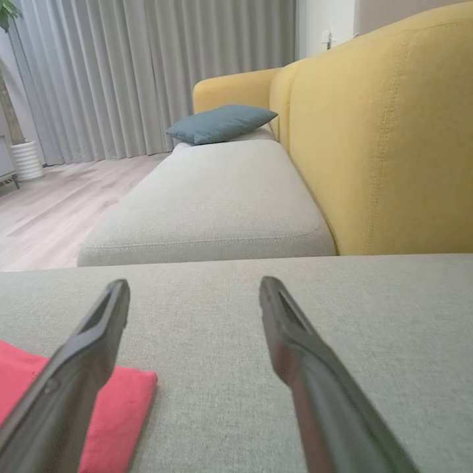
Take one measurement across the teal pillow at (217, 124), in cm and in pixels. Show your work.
Real size ≈ 50.4 cm
Edges: (176, 137), (268, 110)
Size in the image = √((268 - 176)² + (137 - 110)²) = 96 px
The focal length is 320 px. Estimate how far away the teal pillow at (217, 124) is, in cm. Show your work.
Depth = focal length × real size / size in the image = 320 × 50.4 / 96 = 168.0 cm
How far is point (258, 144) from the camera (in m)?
1.43
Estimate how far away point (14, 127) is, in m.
3.22
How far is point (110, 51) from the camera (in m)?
3.38
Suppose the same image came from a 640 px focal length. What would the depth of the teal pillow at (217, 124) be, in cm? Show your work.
Depth = focal length × real size / size in the image = 640 × 50.4 / 96 = 336.0 cm
